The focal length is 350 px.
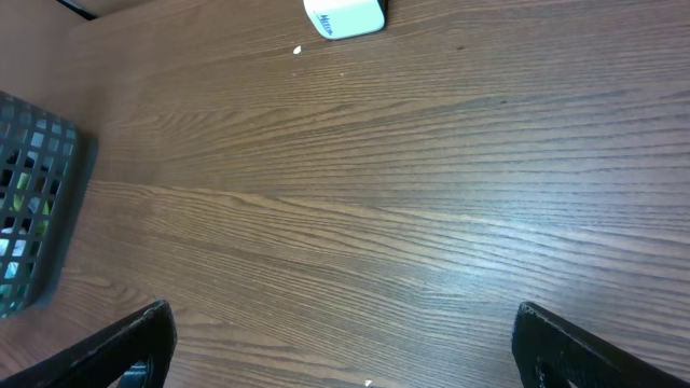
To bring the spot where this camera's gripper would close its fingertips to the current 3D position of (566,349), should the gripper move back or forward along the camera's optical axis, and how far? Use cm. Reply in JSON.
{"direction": "back", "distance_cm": 2.3}

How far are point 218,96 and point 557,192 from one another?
18.53 inches

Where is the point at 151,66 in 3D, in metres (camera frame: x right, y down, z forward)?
(-0.357, -0.237, 0.652)

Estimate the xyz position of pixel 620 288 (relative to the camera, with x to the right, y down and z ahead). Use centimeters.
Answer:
(21.4, 7.4, 26.6)

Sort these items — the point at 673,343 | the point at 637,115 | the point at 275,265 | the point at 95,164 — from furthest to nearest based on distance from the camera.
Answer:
the point at 95,164 → the point at 275,265 → the point at 637,115 → the point at 673,343

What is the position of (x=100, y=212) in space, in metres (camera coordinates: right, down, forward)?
(-0.430, 0.037, 0.618)

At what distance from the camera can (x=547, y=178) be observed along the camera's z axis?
1.005 ft

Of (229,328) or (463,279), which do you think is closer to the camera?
(463,279)

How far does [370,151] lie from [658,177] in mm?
251

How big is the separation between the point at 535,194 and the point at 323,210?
21.6cm

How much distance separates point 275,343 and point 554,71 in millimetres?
400

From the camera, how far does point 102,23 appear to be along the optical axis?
2.590 ft

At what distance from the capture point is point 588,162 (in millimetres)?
295

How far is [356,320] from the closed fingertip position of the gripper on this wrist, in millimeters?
280

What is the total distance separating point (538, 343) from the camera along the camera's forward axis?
0.269 feet

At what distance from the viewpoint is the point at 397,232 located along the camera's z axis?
0.358m

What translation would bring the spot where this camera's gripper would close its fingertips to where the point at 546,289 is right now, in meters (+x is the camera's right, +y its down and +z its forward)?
(0.170, 0.046, 0.193)

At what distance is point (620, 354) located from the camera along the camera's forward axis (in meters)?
0.065

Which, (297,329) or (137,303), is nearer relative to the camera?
(297,329)

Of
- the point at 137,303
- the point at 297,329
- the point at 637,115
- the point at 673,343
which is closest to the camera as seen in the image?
the point at 673,343

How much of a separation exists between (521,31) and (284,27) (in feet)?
1.045

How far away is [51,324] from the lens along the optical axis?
609 millimetres

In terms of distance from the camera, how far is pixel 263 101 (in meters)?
0.491

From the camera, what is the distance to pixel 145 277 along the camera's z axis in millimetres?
523

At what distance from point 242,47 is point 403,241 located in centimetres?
39.7

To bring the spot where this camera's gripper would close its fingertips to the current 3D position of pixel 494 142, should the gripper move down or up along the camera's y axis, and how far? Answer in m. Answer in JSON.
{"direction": "up", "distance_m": 0.082}
